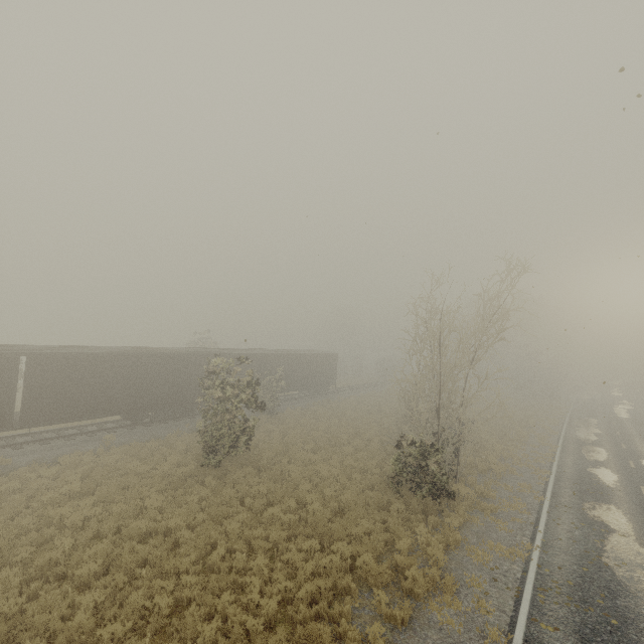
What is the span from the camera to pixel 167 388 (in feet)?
69.4

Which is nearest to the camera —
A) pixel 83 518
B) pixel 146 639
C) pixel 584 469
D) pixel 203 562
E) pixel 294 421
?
pixel 146 639

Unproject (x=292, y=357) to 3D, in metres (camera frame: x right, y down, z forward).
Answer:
(-2.84, 3.42, 30.83)

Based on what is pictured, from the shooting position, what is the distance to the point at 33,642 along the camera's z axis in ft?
21.9

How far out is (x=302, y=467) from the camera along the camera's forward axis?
54.9 ft

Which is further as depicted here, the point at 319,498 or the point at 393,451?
the point at 393,451

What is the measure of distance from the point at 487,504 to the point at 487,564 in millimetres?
3716

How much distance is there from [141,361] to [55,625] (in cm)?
1441

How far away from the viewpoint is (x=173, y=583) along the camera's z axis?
28.0 feet

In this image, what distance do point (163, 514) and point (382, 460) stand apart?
11135 millimetres

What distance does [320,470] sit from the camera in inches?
634

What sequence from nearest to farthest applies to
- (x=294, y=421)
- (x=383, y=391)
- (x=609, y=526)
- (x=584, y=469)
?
(x=609, y=526) < (x=584, y=469) < (x=294, y=421) < (x=383, y=391)

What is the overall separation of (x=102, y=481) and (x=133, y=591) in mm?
7137

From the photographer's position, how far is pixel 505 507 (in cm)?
1394

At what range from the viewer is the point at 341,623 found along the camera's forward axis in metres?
7.55

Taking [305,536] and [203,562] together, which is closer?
[203,562]

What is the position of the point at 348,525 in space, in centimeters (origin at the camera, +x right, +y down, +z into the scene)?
(97, 738, 1166)

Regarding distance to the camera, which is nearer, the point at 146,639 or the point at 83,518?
the point at 146,639

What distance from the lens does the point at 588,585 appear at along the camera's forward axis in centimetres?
923
